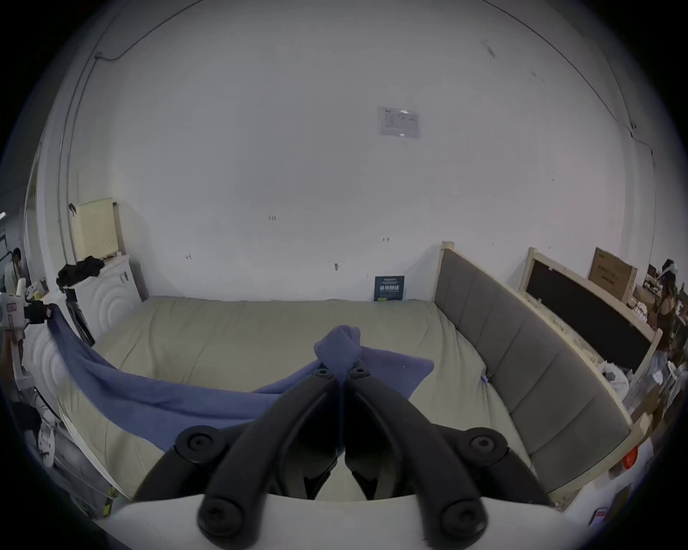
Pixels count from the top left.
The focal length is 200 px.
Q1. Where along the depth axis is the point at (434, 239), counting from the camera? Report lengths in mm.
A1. around 1088 millimetres

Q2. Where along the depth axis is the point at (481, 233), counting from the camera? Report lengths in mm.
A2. around 1067 millimetres

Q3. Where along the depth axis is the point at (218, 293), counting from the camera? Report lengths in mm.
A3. around 1202 millimetres

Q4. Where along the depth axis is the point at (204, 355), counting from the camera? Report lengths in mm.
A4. around 680 millimetres

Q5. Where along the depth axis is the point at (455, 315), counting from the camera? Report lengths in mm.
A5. around 849 millimetres

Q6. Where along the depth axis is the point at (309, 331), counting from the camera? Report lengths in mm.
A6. around 891 millimetres

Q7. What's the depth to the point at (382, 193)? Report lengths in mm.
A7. around 992 millimetres

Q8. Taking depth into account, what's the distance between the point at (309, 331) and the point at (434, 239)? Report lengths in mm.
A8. around 839 millimetres

